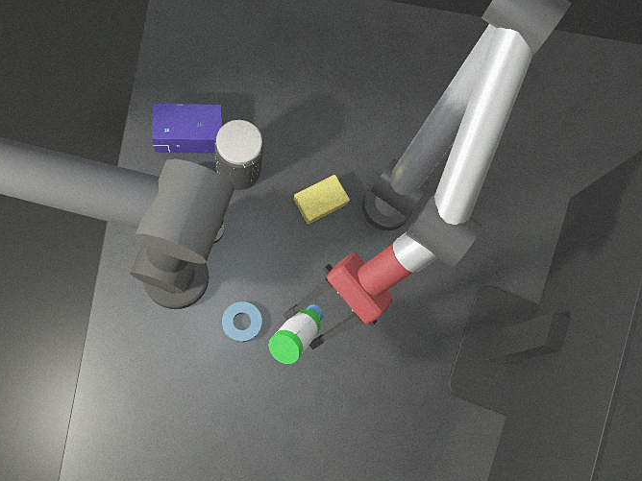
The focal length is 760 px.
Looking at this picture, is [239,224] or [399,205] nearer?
[399,205]

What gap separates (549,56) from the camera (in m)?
1.566

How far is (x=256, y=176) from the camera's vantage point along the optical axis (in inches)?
54.36

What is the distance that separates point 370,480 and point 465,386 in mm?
240

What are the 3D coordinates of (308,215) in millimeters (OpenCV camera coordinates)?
(-22, -46, 1386)

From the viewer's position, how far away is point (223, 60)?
4.850 feet

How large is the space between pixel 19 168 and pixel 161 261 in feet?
0.806

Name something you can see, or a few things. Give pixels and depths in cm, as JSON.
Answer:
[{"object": "jar", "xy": [239, 153], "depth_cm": 127.7}, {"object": "bottle", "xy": [296, 334], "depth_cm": 115.1}, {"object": "sponge", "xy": [321, 200], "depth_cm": 139.5}]

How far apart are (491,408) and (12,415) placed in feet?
3.978

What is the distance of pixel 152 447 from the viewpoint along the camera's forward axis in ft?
4.247

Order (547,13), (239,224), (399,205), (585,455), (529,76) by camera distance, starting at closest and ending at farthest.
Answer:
(547,13), (585,455), (399,205), (239,224), (529,76)

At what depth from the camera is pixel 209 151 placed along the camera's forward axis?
1420 millimetres

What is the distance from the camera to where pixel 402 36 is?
1.537m

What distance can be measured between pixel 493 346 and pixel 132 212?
76.8 cm

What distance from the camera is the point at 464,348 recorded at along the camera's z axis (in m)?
1.388

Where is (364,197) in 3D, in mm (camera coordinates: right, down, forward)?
(82, -81, 1417)

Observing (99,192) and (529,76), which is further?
(529,76)

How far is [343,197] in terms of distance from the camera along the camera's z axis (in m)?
1.402
